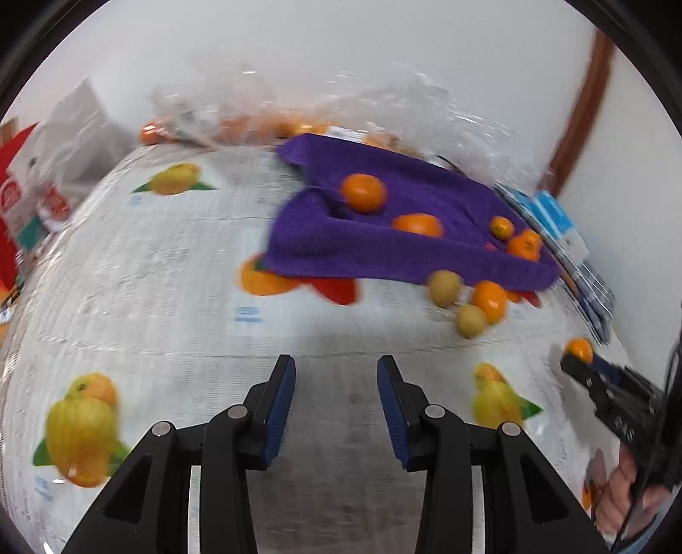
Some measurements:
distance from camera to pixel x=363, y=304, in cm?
I'd say 17.1 cm.
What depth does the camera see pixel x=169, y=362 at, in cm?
I'd say 11.1 cm.
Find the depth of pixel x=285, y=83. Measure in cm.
The camera is 33.8 cm from pixel x=285, y=83.
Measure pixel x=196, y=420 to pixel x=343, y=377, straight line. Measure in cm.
That's roughly 7.8 cm.
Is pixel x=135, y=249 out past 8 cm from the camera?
yes
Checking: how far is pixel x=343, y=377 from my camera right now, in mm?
Approximately 134 mm.
